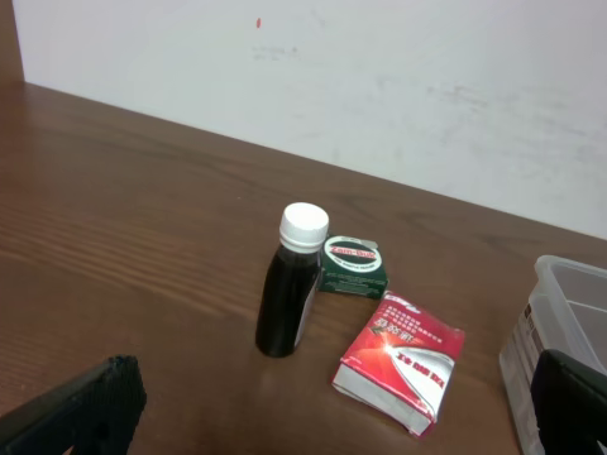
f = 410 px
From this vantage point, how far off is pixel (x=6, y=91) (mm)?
620 millimetres
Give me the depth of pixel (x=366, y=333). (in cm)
28.9 centimetres
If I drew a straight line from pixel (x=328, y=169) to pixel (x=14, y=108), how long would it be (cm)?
43.8 centimetres
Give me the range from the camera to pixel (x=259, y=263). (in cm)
39.5 centimetres
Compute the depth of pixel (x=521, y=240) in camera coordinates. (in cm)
53.8 centimetres
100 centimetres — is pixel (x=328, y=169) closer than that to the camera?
Yes
